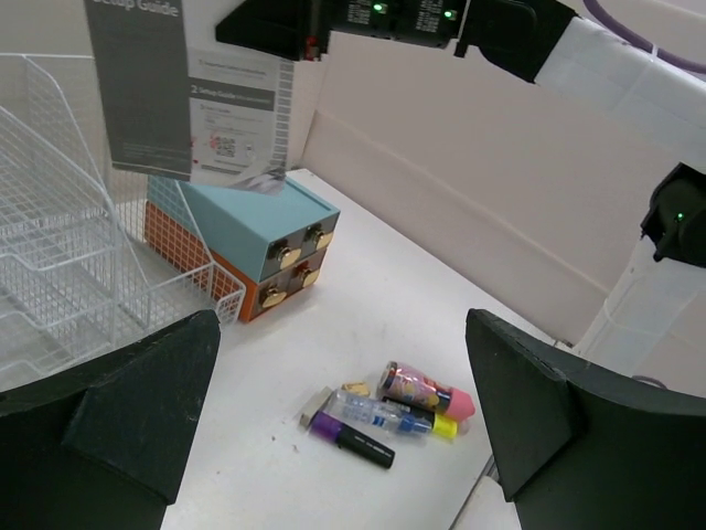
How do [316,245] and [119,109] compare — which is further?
[316,245]

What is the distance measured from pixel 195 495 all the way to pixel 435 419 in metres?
0.302

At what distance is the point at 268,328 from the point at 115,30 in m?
0.392

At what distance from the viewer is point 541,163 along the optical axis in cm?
78.0

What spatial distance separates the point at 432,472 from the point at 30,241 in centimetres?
62.1

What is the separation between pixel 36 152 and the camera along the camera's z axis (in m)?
0.574

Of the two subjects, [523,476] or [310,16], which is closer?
[523,476]

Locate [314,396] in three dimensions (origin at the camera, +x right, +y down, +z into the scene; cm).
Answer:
(-5.3, 16.1, 55.5)

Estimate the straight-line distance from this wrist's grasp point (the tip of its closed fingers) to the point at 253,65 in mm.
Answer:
316

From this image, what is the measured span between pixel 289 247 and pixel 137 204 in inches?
13.53

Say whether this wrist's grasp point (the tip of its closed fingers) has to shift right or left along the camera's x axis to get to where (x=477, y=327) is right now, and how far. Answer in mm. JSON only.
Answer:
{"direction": "right", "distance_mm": 43}

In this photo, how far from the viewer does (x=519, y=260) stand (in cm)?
85.5

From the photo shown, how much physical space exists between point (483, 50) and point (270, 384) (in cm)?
43.4

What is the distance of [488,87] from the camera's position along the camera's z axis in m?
0.790

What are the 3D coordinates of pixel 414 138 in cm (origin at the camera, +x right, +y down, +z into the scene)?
(12.2, -27.9, 90.5)

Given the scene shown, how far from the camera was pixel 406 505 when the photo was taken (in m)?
0.481

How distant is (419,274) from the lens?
2.850 feet

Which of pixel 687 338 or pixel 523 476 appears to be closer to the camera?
pixel 523 476

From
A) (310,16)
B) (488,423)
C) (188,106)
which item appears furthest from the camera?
(188,106)

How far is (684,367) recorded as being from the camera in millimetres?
734

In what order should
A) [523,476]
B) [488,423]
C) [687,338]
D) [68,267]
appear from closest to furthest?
[523,476]
[488,423]
[68,267]
[687,338]

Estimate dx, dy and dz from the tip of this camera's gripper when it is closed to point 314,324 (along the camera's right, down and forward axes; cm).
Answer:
(-5.7, 6.4, 50.9)

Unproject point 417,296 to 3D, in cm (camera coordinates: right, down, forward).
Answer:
(11.4, 4.7, 80.6)

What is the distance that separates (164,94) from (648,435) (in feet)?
1.448

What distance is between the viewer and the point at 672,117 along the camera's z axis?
34.5 centimetres

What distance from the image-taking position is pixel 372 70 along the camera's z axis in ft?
2.989

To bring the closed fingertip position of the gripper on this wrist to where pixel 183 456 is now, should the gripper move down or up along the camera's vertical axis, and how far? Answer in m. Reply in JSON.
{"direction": "down", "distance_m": 0.035}
